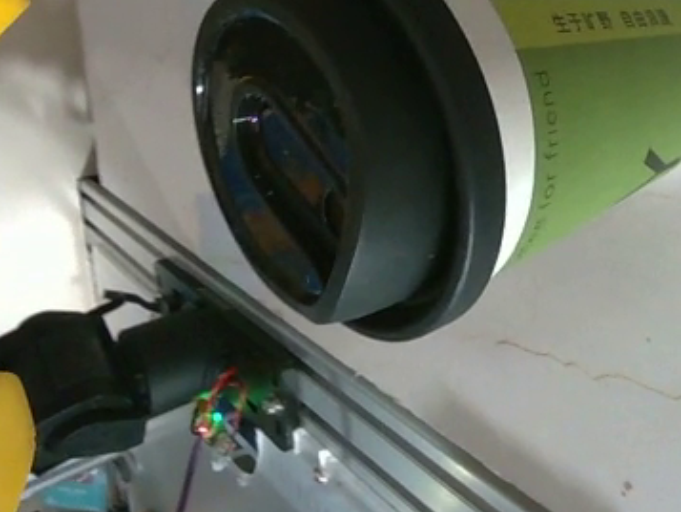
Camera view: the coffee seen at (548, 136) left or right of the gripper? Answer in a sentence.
The side of the gripper that the coffee seen at (548, 136) is on is the right.
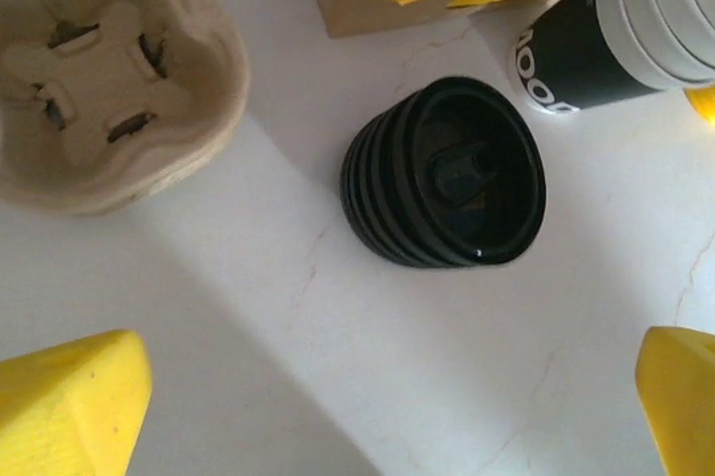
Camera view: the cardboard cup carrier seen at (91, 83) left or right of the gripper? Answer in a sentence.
The side of the gripper that the cardboard cup carrier seen at (91, 83) is on is the left.
